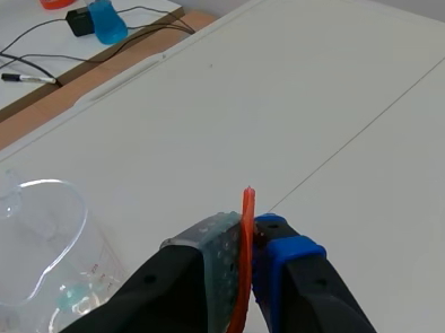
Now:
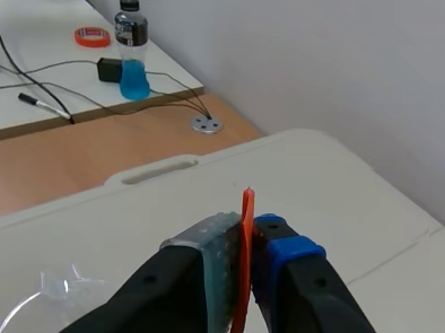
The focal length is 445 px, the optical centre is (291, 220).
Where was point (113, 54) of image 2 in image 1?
[79, 4]
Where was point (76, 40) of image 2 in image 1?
[42, 5]
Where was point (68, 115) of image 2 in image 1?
[53, 79]
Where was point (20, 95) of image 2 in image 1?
[3, 75]
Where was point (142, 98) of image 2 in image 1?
[122, 39]
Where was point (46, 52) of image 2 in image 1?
[18, 27]
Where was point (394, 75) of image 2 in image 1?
out of view
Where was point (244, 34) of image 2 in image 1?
out of view
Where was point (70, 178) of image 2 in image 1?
hidden
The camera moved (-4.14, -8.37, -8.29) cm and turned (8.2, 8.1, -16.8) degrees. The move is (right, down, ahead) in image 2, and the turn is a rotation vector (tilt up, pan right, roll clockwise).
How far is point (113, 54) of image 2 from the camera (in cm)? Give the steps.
Match in image 1: (79, 4)
Lens distortion: too large to triangulate
Depth by eye ≈ 117.4 cm
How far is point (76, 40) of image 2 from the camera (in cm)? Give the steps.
Match in image 1: (42, 5)
Lens distortion: too large to triangulate
Depth by eye ≈ 119.6 cm
